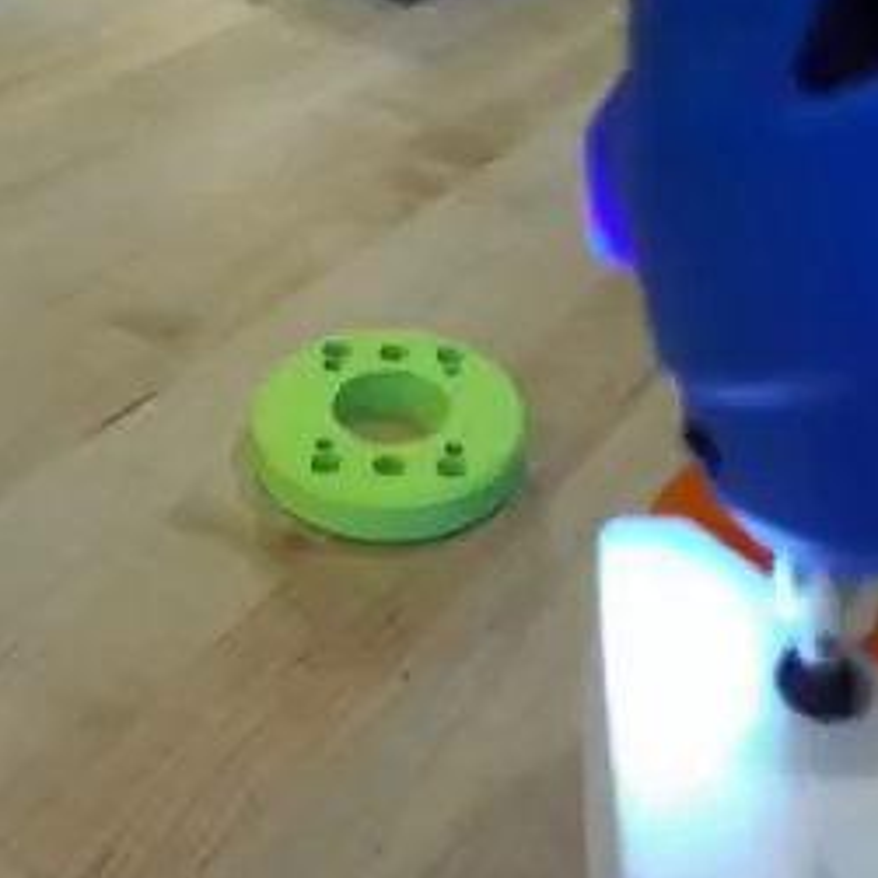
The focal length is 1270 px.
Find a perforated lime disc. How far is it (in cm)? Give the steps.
Position in the image: (390, 411)
Edges: (253, 435), (522, 435)
Span in pixels = 522 - 253 = 269 px
Real span ≈ 8.5 cm
Distance = focal length × real span / span in pixels = 1270 × 8.5 / 269 = 40.1 cm
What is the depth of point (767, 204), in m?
0.11
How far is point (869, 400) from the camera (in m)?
0.11
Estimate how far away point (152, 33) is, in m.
0.67
